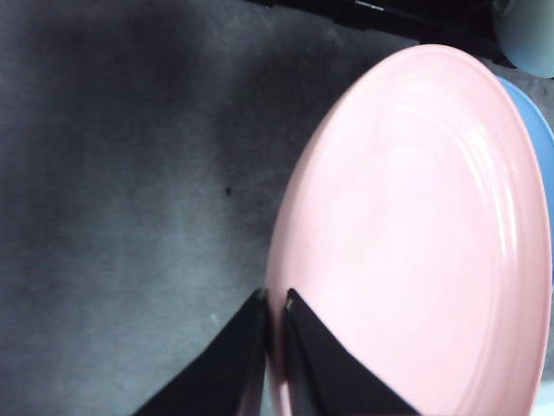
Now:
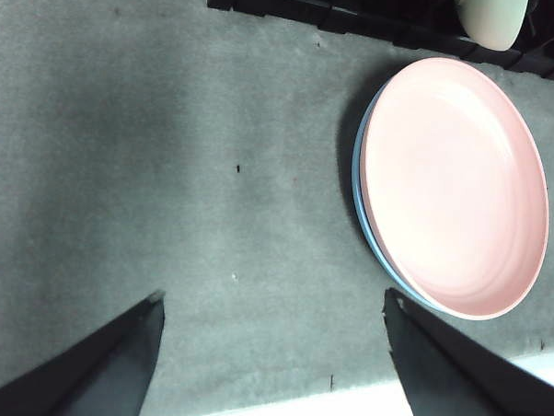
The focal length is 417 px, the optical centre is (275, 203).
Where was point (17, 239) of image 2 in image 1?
out of view
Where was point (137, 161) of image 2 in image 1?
[108, 183]
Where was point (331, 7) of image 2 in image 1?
[353, 1]
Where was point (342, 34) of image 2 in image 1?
[363, 30]
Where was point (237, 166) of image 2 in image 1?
[228, 189]
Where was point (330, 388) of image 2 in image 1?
out of view
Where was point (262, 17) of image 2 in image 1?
[270, 7]
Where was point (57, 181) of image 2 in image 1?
[8, 208]
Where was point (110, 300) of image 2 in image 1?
[69, 347]
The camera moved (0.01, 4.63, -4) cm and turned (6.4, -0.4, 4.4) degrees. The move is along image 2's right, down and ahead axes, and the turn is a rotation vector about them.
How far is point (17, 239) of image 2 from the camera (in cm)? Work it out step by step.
In image 1: out of view, so can't triangulate
Depth ≈ 22.5 cm
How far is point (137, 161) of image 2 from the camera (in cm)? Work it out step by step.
In image 1: (108, 183)
Lens distortion: small
Without the rotation = (108, 183) rotated by (-6.4, 0.4, -4.4) degrees = (112, 242)
Parallax in y = 242 - 161 = 81 px
Pixels from centre = 242 - 203 = 39 px
Depth = (focal length × move down - pixels from centre × move ahead) / parallax = (417 × 4.63 - 39 × (-4)) / 81 = (1930.71 - (-156)) / 81 = 2086.71 / 81 = 25.8 cm
